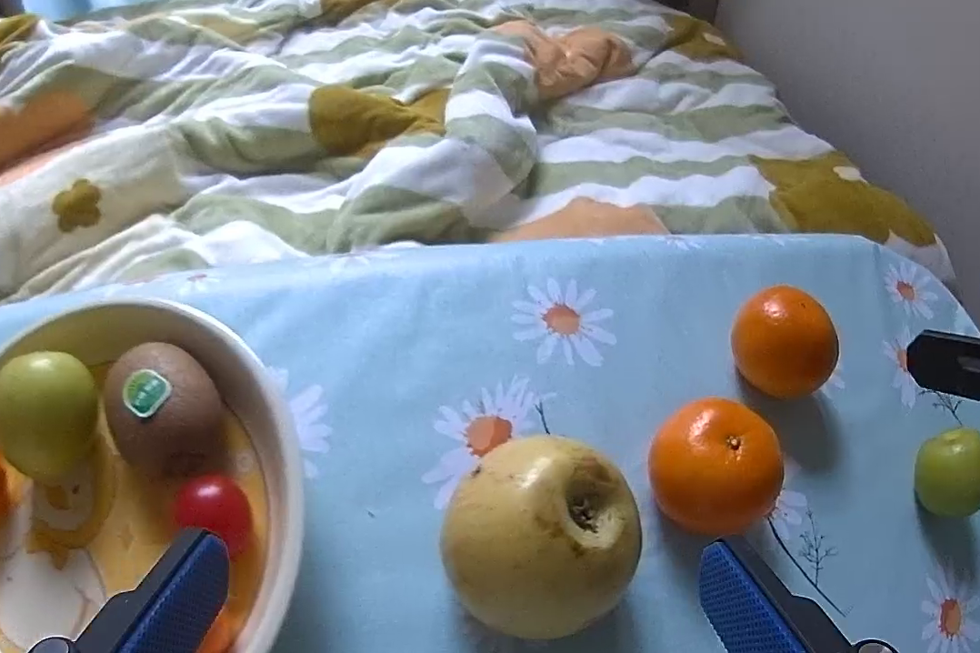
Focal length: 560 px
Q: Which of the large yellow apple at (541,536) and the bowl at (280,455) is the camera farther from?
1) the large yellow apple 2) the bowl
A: 2)
